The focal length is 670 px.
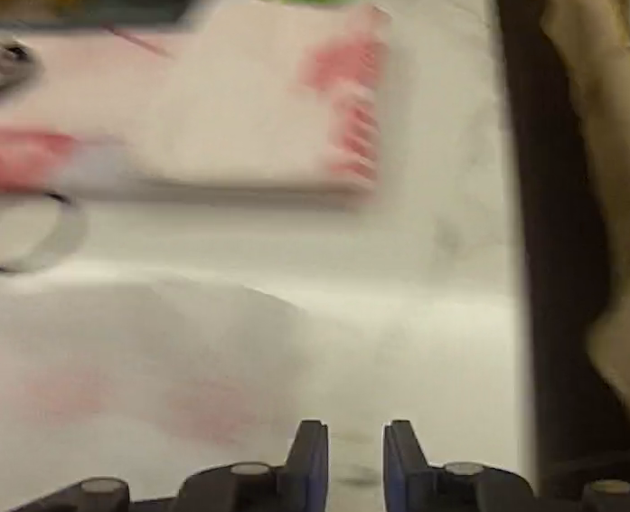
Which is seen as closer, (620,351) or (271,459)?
(271,459)

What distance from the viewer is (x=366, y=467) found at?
0.193 meters

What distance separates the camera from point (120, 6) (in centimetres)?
40.4

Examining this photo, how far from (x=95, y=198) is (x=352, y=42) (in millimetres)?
144

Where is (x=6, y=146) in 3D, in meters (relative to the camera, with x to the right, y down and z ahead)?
(-0.147, -0.053, 0.296)

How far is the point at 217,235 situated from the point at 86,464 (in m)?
0.105

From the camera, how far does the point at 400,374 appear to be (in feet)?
0.709

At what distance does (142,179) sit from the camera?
28.1 centimetres

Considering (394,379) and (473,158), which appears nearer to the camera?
(394,379)

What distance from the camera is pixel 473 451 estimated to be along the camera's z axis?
0.194 m

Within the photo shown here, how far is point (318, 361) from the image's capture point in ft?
0.724

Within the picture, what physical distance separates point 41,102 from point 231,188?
0.442ft

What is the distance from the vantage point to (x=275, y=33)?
33.4 cm

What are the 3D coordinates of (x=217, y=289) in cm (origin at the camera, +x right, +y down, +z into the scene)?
(-3.6, 1.2, 24.5)

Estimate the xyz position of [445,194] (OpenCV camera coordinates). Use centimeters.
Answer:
(5.4, -2.6, 27.6)

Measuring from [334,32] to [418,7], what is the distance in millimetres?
96

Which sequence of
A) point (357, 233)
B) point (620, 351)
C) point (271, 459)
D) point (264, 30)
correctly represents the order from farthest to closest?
1. point (620, 351)
2. point (264, 30)
3. point (357, 233)
4. point (271, 459)

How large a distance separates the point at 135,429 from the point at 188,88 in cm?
15.9

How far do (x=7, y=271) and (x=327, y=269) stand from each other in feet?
0.431

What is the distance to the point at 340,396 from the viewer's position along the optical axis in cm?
21.1

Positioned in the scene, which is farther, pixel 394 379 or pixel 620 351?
pixel 620 351

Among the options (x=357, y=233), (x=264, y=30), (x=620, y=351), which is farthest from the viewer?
(x=620, y=351)

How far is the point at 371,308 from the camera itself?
235 mm
